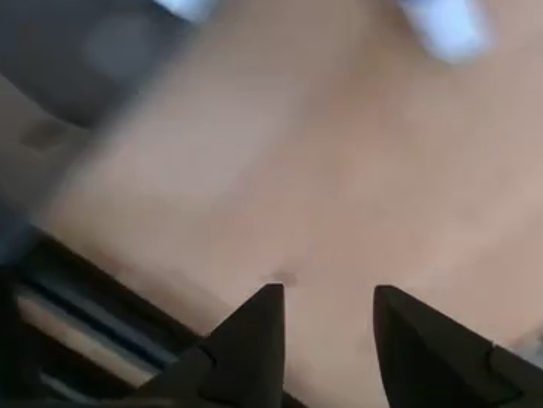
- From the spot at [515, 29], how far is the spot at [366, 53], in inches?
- Roughly 1.9 in.
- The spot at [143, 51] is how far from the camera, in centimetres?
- Depth: 17.2 cm.
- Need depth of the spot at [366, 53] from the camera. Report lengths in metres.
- That's 0.167 m.
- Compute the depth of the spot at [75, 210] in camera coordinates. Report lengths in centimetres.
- Its depth is about 20.5 cm.
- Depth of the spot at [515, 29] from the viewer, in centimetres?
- Depth: 15.9 cm.
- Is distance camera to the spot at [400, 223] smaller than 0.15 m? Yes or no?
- No
